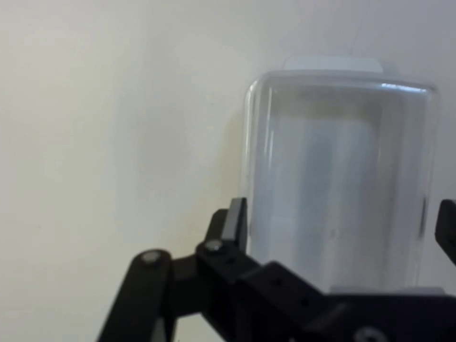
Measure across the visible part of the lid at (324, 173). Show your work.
Actual size ≈ 12.2 cm
Edge pixels: (243, 169), (429, 179)
Size in the image = sqrt((429 - 243)^2 + (179 - 169)^2) = 186 px
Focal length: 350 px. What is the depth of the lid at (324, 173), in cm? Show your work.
Depth = focal length * actual size / size in the image = 350 * 12.2 / 186 = 23.0 cm
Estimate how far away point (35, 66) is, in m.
0.231
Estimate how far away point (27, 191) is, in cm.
24.4
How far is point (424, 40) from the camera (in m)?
0.216
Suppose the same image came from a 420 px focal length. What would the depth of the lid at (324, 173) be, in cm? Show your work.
Depth = focal length * actual size / size in the image = 420 * 12.2 / 186 = 27.5 cm
